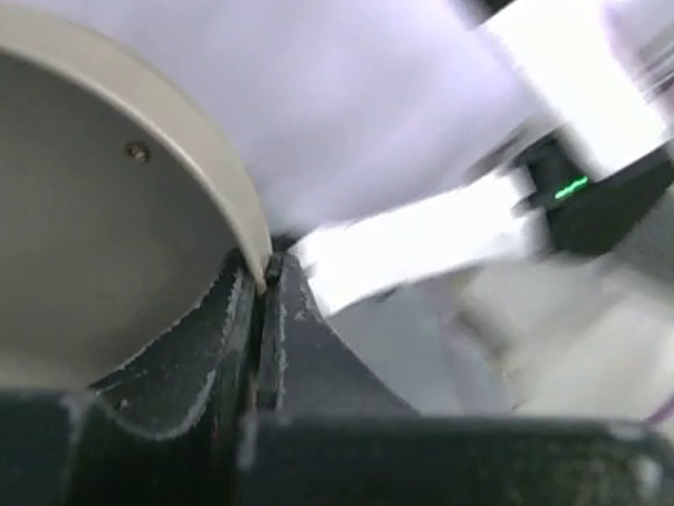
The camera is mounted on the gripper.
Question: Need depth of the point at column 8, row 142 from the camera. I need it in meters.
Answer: 0.151 m.

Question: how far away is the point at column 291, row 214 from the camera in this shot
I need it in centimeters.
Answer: 98.9 cm.

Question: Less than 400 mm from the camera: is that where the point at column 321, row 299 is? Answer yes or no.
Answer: No.

